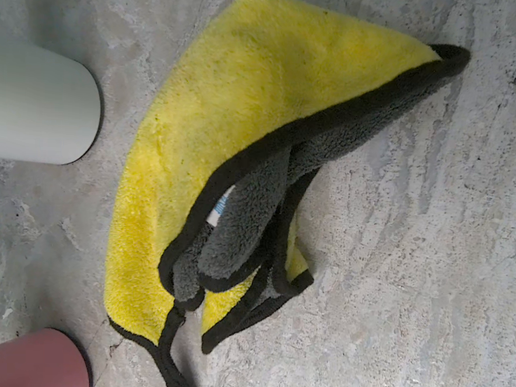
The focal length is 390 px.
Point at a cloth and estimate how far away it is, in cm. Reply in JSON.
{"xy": [289, 81], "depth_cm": 15.4}
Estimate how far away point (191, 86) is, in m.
0.167
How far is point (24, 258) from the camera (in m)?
0.281
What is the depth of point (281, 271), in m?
0.190
